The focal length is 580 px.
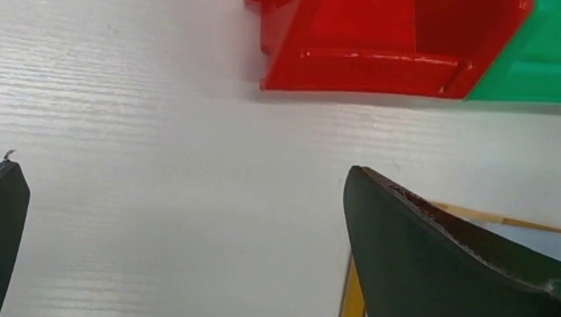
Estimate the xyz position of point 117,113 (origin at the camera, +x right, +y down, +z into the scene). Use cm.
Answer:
(-8.2, -2.3, 28.1)

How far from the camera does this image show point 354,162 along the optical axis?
1.105ft

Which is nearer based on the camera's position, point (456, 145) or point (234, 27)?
point (234, 27)

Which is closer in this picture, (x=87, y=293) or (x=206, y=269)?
(x=87, y=293)

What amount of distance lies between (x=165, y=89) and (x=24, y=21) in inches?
3.04

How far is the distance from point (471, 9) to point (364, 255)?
8.43 inches

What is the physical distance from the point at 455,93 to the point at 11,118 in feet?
0.763

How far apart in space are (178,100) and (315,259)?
0.116 meters

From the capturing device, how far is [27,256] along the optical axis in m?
0.264

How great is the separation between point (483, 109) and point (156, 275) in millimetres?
224

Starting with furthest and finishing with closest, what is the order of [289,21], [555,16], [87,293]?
[555,16]
[87,293]
[289,21]

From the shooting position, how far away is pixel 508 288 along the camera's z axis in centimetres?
7.7

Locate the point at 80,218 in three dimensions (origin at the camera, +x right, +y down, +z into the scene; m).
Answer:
(-0.098, 0.029, 0.274)

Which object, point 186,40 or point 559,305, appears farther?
point 186,40

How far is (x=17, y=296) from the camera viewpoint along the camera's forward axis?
0.862 feet

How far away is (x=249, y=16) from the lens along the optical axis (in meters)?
0.310

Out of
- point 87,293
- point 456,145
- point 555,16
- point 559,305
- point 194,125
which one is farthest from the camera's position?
point 555,16

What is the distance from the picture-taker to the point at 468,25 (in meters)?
0.310

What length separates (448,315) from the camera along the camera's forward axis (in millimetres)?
92

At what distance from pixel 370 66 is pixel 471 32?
58mm

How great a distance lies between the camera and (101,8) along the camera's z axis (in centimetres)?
27.7

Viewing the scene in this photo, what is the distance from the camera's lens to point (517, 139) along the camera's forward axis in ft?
1.265

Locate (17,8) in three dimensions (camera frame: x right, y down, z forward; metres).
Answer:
(-0.127, -0.072, 0.260)
